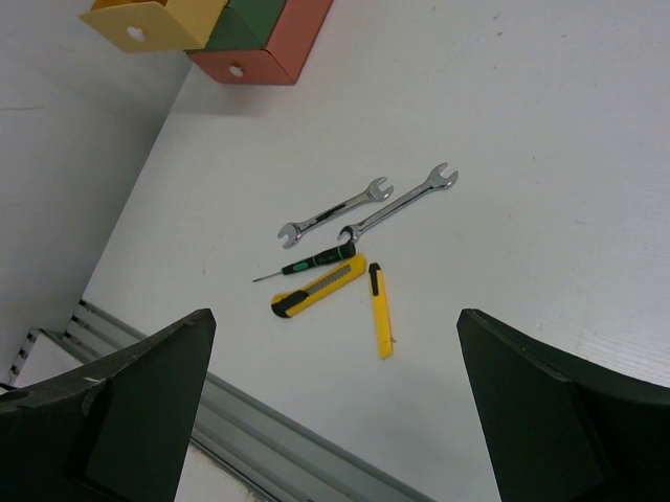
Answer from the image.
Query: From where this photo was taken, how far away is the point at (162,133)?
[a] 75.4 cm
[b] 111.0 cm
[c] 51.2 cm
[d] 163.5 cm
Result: a
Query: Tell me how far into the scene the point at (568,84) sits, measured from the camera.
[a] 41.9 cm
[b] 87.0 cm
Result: a
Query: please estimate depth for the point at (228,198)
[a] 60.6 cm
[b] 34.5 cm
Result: a
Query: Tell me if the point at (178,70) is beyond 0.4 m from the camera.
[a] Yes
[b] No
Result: a
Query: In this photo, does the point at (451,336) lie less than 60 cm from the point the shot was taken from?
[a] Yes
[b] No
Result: a
